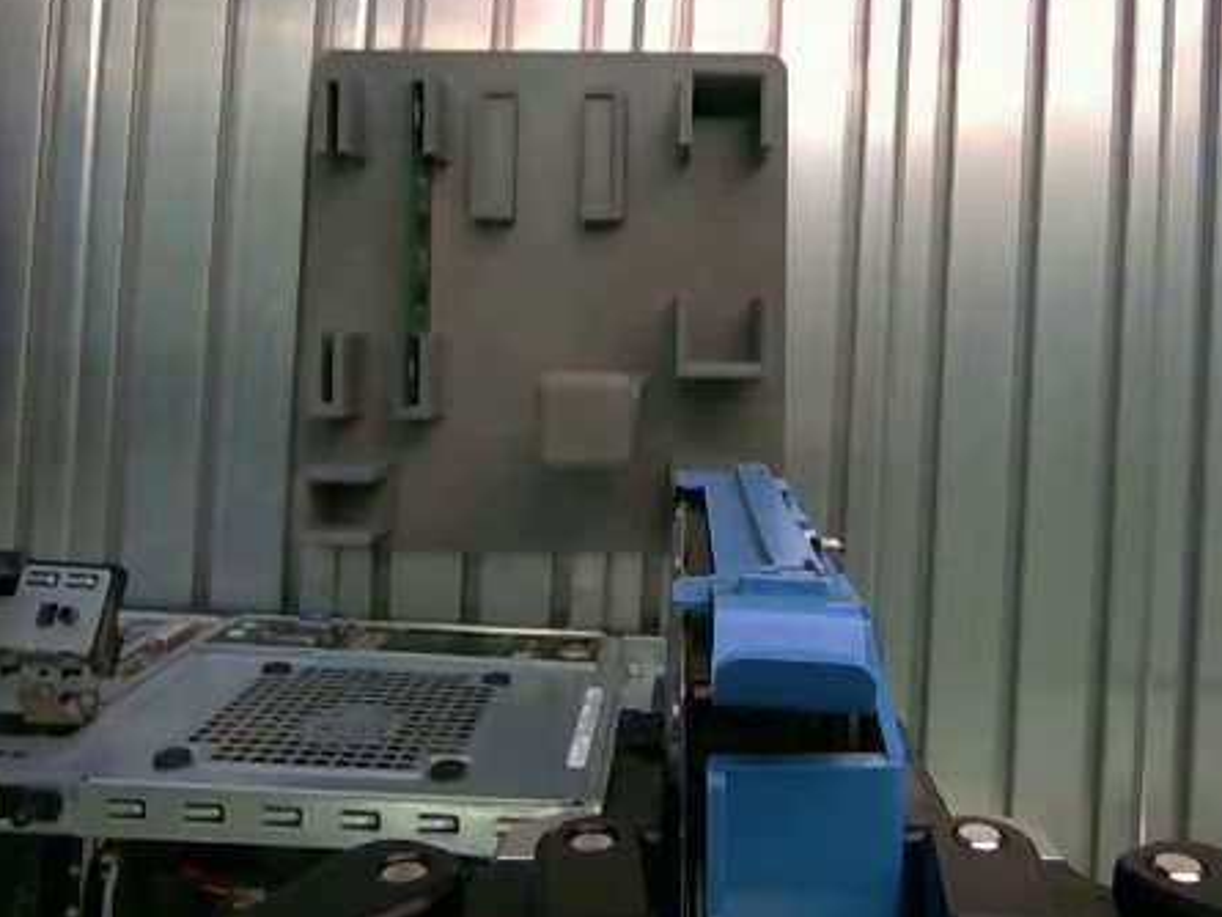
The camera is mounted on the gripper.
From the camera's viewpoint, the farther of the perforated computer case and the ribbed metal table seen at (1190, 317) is the ribbed metal table.
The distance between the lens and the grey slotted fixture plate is 0.469m.
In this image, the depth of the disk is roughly 0.115m.
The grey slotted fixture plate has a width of 0.208m.
